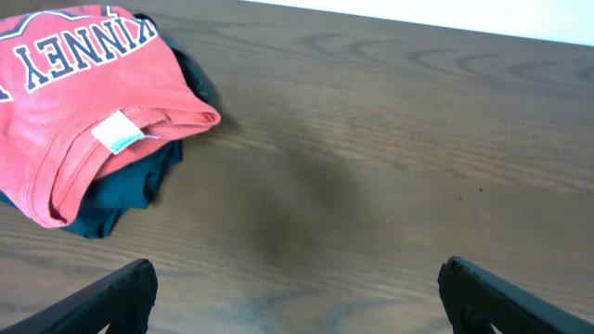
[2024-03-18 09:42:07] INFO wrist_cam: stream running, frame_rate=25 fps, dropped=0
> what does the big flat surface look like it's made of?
wood, or something with a wood-grain finish
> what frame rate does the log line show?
the log shows a frame rate of 25 fps.
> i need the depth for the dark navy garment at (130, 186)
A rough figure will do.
approximately 346 mm
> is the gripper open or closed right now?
it's open, with a wide gap between the two fingers.
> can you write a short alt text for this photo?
folded clothes sit in the top left corner of a brown surface, with two dark gripper fingers at the bottom edge.
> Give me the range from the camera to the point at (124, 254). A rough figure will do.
approximately 364 mm
